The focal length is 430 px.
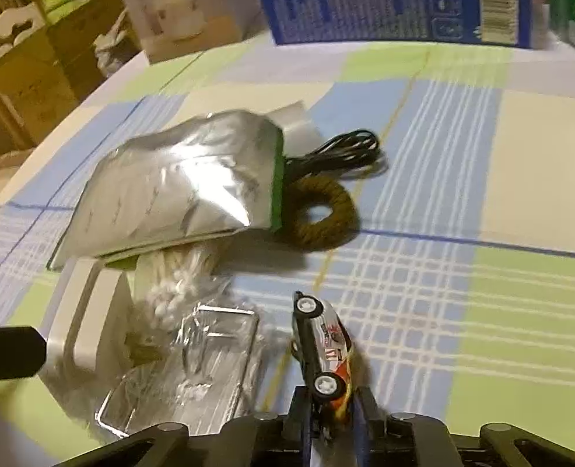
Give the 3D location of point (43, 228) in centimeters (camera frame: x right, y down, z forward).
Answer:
(-21.5, -1.1, 34.2)

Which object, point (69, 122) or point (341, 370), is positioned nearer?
point (341, 370)

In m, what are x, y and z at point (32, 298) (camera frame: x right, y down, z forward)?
(-0.189, 0.041, 0.280)

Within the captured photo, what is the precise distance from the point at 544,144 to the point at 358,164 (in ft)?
0.423

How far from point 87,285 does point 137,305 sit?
28 mm

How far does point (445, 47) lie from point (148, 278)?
1.116ft

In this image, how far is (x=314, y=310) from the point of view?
0.154 m

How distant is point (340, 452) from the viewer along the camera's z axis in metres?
0.156

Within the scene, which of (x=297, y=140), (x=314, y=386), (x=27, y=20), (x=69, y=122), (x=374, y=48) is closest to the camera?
(x=314, y=386)

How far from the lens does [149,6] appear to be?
483 mm

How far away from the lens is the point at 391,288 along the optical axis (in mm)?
208

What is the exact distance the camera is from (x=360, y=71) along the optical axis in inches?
14.81

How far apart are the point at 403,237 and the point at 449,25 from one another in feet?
0.898

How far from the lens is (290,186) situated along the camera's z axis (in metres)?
0.259

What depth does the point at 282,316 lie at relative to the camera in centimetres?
21.3

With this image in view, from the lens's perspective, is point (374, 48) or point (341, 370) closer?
point (341, 370)

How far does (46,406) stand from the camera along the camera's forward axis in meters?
0.209
